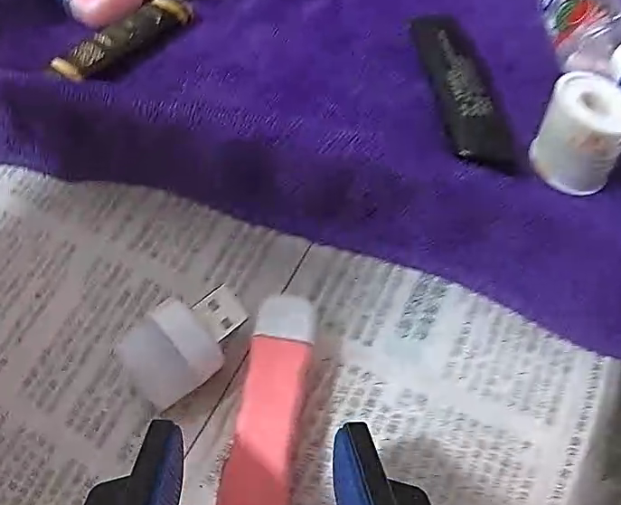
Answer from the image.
How far is the spot at pixel (485, 191) to the spot at pixel (606, 459), in cm? Number only.
8
distance the spot at pixel (548, 418) and the spot at pixel (41, 417)
Measure in cm. Number only.
14
Would the spot at pixel (306, 115) be farther from the viewpoint than the spot at pixel (548, 418)?
yes
So how far away from us is the spot at pixel (485, 191) in this picture, in cm? Number only.
13
Tell me the distance from the viewpoint to the spot at pixel (540, 488). Measure in cm. Number only.
13
Tell me the distance from the viewpoint to the spot at pixel (606, 459). Measure in cm. Number only.
13
